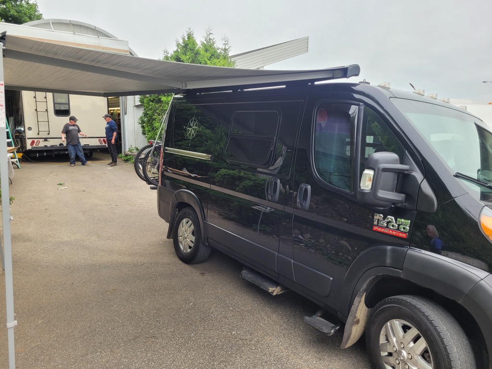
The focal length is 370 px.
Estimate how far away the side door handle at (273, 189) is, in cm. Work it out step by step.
Edge pixels: (274, 177), (272, 201)
Real size: about 21.3 cm
Size in the image = sqrt((274 - 272)^2 + (201 - 177)^2) = 24 px
Distance from the camera = focal length * real size / size in the image = 370 * 21.3 / 24 = 328.4 cm
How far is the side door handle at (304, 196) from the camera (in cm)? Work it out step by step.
Edge pixels: (304, 183), (302, 209)
Real size: about 21.1 cm
Size in the image = sqrt((304 - 302)^2 + (209 - 183)^2) = 26 px
Distance from the camera = focal length * real size / size in the image = 370 * 21.1 / 26 = 300.3 cm
